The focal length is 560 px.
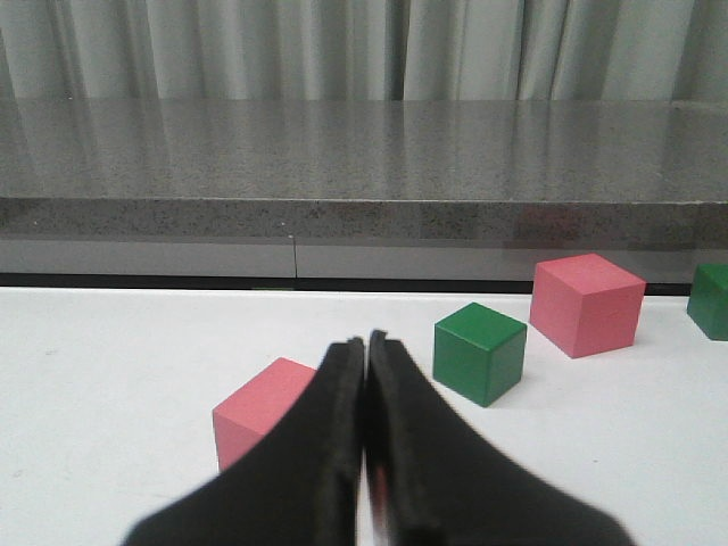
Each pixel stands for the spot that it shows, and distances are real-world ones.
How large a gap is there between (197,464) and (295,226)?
0.239 m

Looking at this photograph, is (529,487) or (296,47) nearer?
(529,487)

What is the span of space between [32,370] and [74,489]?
0.499ft

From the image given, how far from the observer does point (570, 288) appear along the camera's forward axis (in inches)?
17.11

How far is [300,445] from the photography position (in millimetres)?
77

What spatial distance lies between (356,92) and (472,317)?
30.70 inches

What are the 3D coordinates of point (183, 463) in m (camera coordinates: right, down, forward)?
(-0.115, 0.137, 0.356)

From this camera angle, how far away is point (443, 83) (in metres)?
1.093

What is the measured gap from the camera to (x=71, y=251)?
0.567 meters

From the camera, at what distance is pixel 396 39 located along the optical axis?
1.052 meters

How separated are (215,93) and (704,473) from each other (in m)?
1.035

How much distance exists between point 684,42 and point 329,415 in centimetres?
116.2

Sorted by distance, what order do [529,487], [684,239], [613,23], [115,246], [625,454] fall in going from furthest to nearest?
[613,23]
[115,246]
[684,239]
[625,454]
[529,487]

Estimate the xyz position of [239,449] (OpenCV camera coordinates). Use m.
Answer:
(-0.070, 0.112, 0.312)

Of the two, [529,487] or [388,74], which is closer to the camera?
[529,487]

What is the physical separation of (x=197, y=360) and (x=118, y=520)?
0.510 ft

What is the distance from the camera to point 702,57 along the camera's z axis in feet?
3.515

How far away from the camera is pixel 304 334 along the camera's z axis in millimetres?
490

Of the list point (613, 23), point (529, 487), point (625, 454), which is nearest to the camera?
point (529, 487)

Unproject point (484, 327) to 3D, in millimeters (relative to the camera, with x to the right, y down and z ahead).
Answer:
(86, 57, 401)

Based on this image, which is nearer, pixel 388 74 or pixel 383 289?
pixel 383 289

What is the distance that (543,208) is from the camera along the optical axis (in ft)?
1.662

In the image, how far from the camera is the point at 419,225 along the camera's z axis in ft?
1.713
